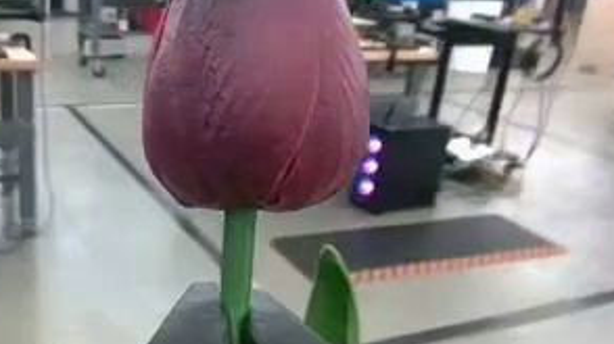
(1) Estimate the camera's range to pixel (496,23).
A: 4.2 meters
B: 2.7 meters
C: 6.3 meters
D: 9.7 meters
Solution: A
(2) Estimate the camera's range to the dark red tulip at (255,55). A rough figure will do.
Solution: 0.1 meters
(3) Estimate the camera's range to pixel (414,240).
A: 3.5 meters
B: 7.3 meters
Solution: A
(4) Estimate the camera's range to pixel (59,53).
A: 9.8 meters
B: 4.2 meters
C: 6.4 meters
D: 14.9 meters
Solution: C
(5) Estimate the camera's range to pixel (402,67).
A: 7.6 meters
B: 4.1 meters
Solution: B
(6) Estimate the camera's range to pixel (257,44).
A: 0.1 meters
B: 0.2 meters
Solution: A
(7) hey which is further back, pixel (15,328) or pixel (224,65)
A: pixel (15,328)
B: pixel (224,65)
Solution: A
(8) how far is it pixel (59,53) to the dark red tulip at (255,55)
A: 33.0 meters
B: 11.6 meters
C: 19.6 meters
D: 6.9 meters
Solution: D
